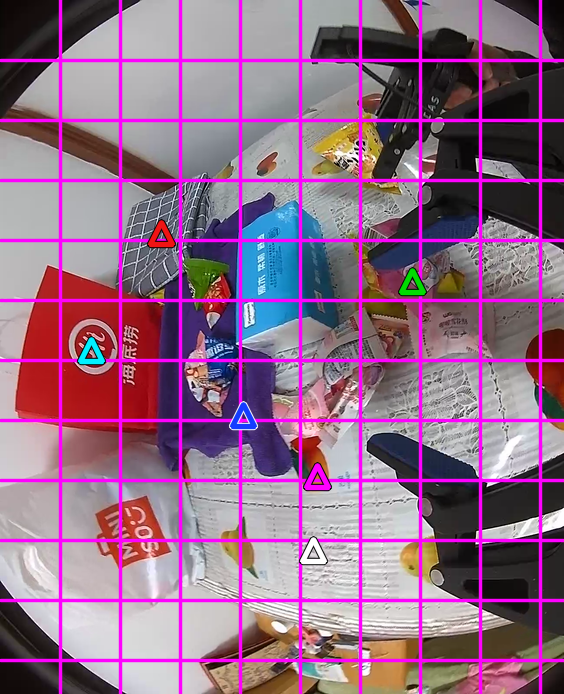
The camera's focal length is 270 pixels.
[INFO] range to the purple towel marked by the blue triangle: 27 centimeters
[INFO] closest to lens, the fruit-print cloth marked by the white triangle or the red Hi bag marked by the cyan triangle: The fruit-print cloth
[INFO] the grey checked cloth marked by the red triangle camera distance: 49 centimeters
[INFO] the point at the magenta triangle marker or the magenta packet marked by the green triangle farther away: The point at the magenta triangle marker
